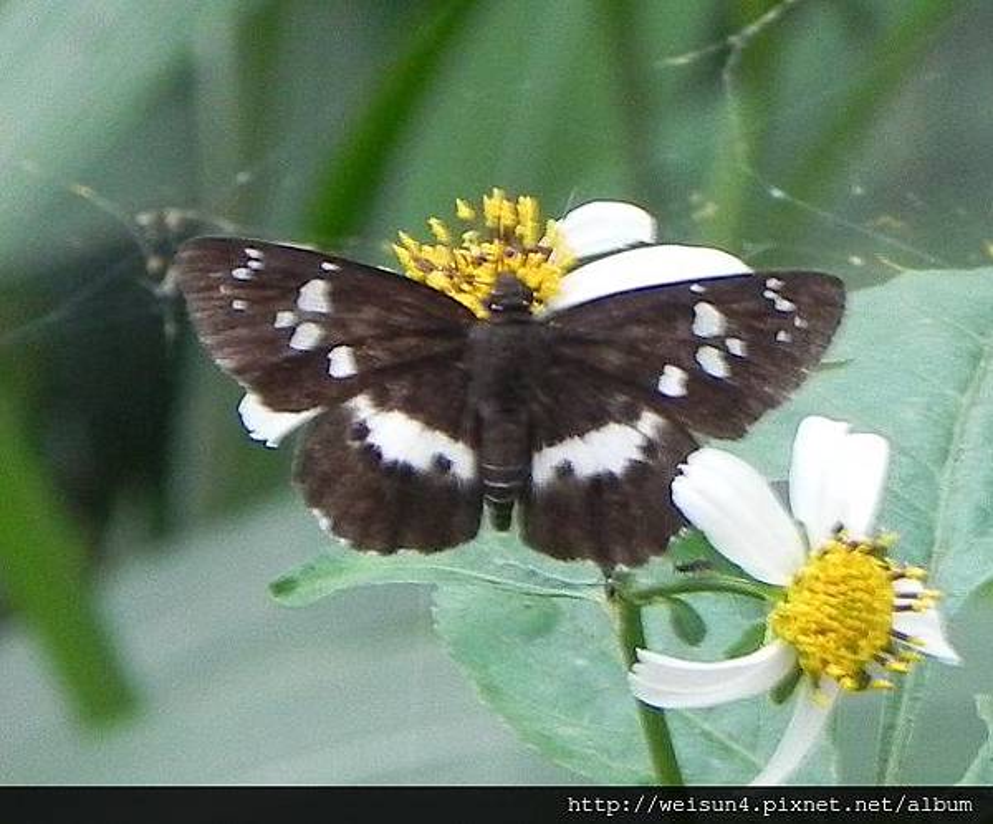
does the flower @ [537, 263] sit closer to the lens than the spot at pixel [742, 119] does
yes
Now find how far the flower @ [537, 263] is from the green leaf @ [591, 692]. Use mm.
29 millimetres
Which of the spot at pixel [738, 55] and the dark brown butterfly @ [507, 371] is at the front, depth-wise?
the dark brown butterfly @ [507, 371]
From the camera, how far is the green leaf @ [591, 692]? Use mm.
134 millimetres
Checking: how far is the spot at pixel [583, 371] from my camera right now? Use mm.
139 millimetres
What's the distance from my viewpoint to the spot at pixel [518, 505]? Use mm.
133 millimetres
